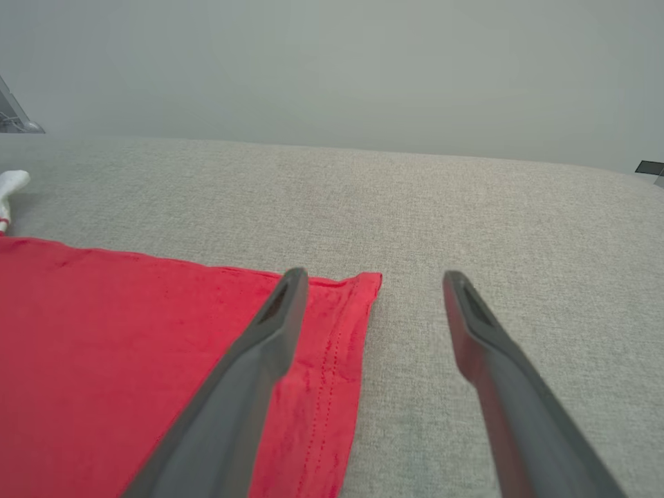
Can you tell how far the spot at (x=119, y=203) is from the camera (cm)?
roughly 29.3 centimetres
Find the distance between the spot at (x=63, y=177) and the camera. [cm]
roughly 33.0 centimetres
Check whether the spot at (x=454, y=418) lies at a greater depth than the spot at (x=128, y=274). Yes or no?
no
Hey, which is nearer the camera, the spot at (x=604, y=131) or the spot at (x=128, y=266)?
the spot at (x=128, y=266)
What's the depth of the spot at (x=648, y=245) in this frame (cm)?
roughly 24.0 centimetres
